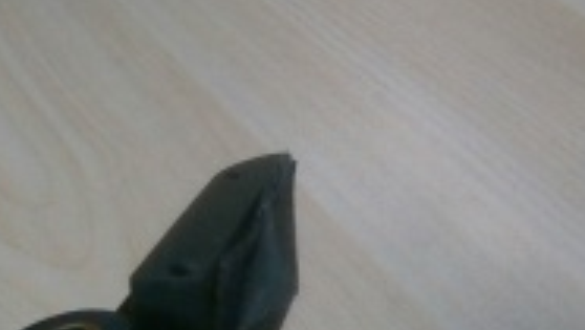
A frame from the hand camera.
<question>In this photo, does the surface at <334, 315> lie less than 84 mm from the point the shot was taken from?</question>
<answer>no</answer>
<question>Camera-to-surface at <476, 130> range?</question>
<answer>154 mm, roughly.</answer>
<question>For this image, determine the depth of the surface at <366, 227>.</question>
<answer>I'd estimate 149 mm.</answer>
